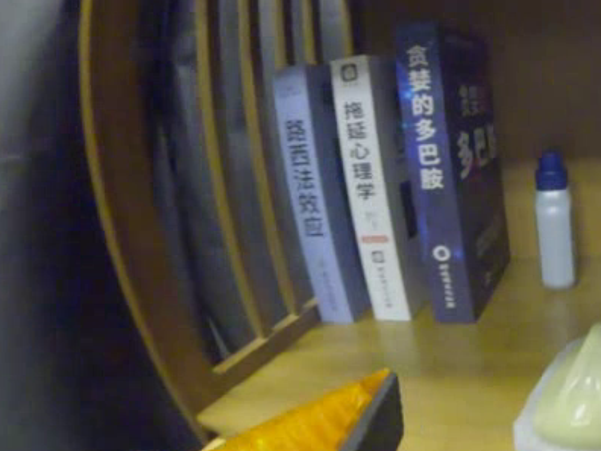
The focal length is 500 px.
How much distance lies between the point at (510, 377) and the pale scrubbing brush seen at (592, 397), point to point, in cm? Going straight from the point at (510, 377) to the pale scrubbing brush seen at (592, 397) covers 10.4 cm.
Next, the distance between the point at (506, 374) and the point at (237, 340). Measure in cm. The actual distance between the point at (506, 374) and the point at (237, 340) is close to 54.1 cm.
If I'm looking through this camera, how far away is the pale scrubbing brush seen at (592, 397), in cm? The range from the camera to the pale scrubbing brush seen at (592, 397) is 17.6 cm.
